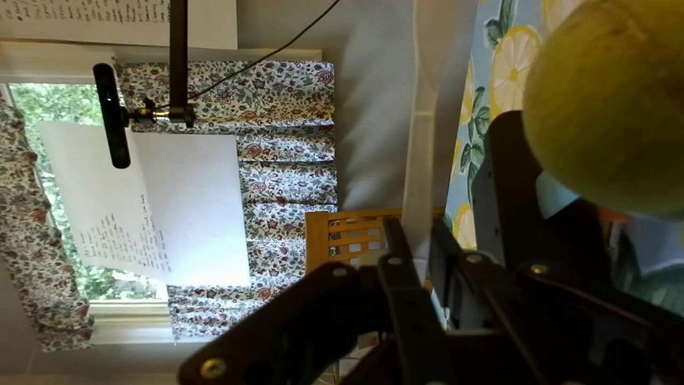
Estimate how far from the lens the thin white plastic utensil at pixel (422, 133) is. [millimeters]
Somewhere near 155 millimeters.
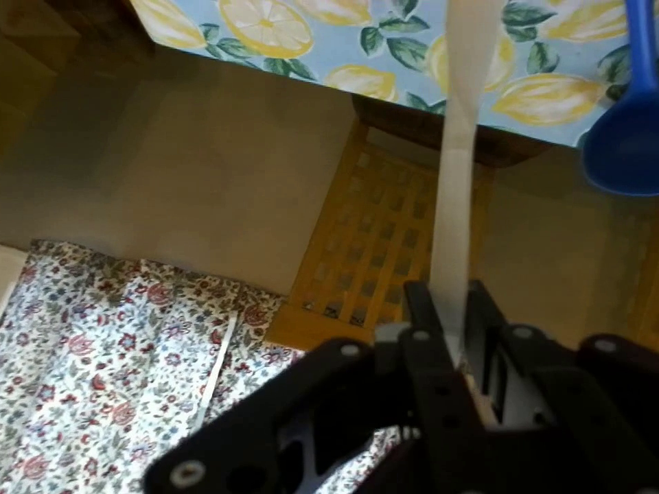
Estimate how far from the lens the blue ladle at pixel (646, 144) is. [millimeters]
Somewhere near 369 millimeters.
